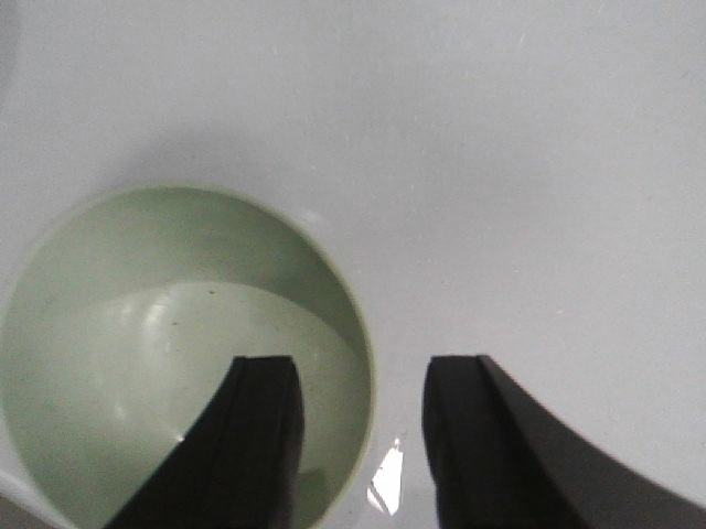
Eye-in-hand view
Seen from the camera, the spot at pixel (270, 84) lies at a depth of 9.4 inches.
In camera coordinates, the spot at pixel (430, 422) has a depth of 4.0 inches.
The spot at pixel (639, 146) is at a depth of 8.9 inches.
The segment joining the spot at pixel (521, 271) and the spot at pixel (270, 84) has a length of 5.3 inches.
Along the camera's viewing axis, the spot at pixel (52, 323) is 8.0 inches out.
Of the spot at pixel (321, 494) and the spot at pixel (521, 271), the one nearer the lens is the spot at pixel (321, 494).
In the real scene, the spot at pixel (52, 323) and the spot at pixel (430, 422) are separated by 6.3 inches, point to point.
